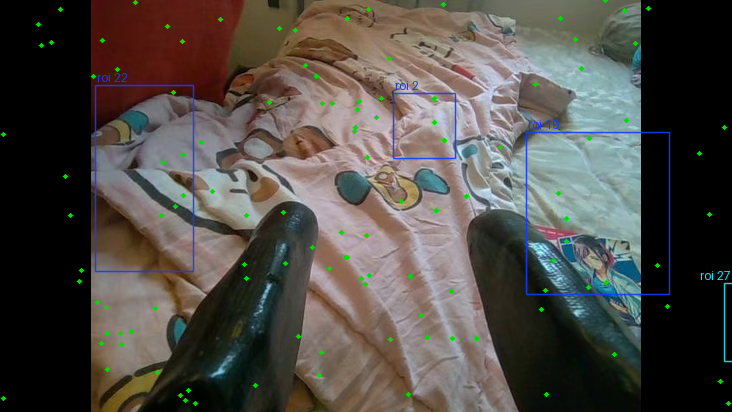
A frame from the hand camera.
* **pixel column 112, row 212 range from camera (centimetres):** 24.6
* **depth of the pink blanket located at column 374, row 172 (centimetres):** 43.3
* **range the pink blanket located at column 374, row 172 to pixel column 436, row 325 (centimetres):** 20.0
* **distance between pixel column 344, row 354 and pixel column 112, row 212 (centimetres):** 20.0
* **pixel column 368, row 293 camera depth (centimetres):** 29.3
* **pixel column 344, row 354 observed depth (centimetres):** 26.7
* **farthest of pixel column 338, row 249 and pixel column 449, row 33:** pixel column 449, row 33
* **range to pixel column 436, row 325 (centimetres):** 31.1
